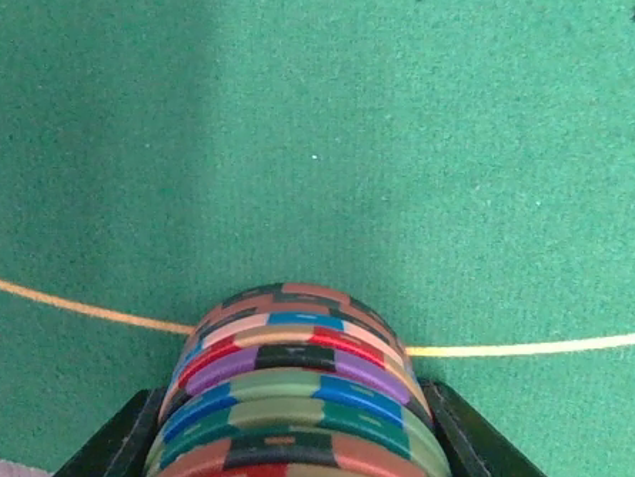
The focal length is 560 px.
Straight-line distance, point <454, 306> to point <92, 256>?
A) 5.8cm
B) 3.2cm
A)

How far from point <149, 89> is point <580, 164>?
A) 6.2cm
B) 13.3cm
A)

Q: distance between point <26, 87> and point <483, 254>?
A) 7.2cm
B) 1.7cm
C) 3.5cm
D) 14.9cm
A)

